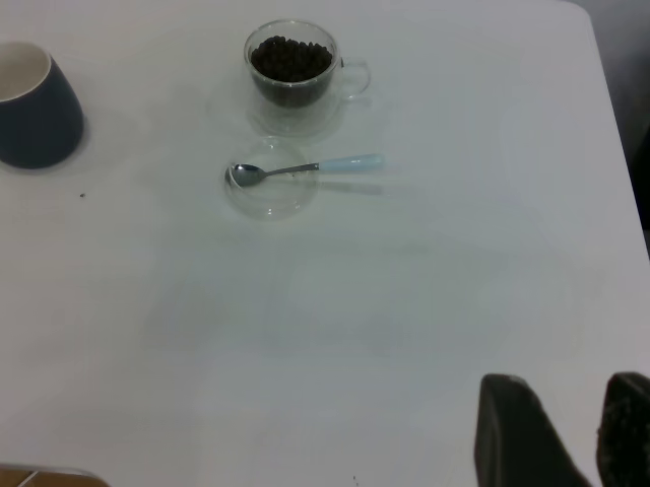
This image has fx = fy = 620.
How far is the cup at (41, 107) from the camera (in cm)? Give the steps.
True size ≈ 10.8 cm
Edge pixels: (41, 48), (41, 167)
Size in pixels = 167 − 48 = 119 px
Depth = focal length × true size / size in pixels = 620 × 10.8 / 119 = 56.3 cm
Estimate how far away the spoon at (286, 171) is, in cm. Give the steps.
True size ≈ 15.1 cm
Edge pixels: (225, 176), (383, 164)
Size in pixels = √((383 − 225)² + (176 − 164)²) = 158 px
Depth = focal length × true size / size in pixels = 620 × 15.1 / 158 = 59.3 cm
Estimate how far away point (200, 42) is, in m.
0.677
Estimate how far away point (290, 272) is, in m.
0.534
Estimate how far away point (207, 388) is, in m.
0.481
